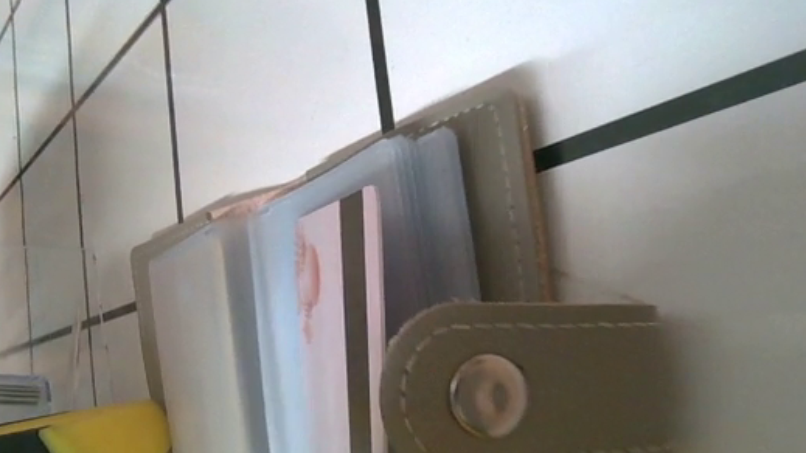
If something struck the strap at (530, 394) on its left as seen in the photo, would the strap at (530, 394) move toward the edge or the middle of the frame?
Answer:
the edge
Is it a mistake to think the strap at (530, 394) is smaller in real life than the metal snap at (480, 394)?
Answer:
yes
